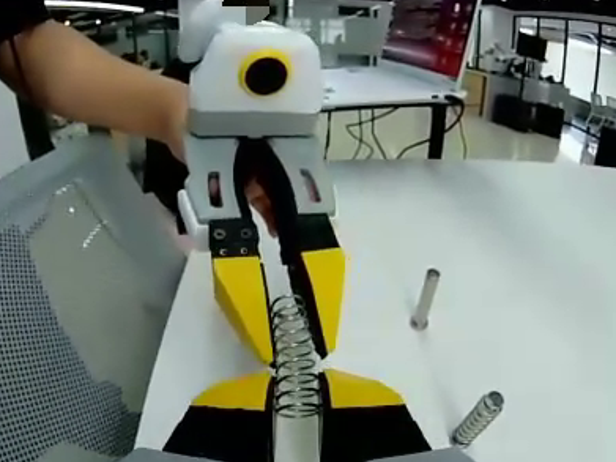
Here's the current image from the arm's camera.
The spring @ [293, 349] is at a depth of 13.3 centimetres.
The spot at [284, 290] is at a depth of 32.2 centimetres.
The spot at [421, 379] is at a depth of 22.9 centimetres.
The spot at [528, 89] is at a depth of 409.7 centimetres.
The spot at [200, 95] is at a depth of 16.4 centimetres.
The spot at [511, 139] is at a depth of 384.7 centimetres.
